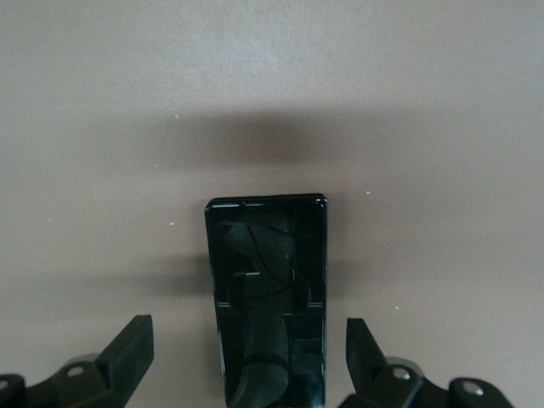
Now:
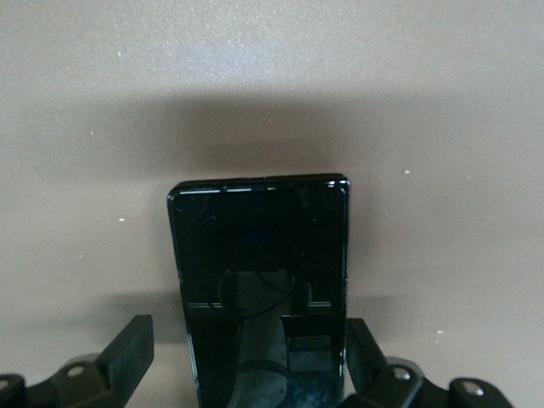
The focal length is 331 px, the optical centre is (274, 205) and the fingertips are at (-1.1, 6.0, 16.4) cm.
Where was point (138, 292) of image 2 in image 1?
[174, 254]
